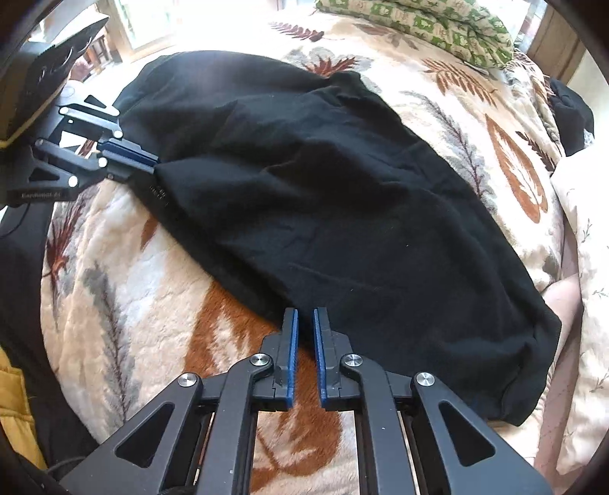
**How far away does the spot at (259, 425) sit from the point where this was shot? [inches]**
4.6 in

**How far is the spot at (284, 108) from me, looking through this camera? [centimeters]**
16.2 cm

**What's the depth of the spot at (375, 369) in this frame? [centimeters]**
7.0 cm

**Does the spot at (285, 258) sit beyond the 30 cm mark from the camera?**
No

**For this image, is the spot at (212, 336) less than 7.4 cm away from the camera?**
No

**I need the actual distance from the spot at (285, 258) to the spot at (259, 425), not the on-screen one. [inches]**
4.3 in

